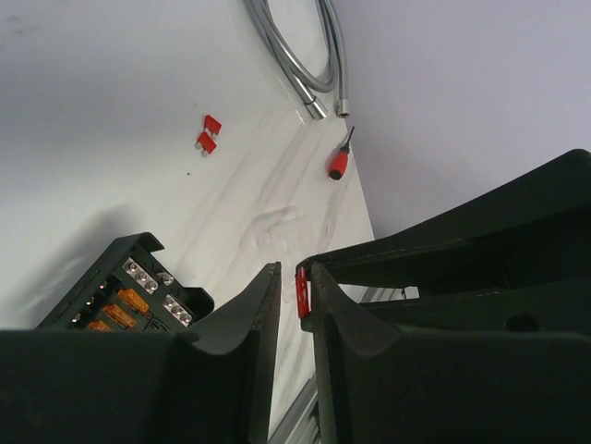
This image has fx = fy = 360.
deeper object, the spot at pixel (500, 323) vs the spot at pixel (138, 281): The spot at pixel (138, 281).
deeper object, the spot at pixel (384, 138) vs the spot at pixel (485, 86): The spot at pixel (384, 138).
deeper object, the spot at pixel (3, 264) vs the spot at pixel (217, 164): The spot at pixel (217, 164).
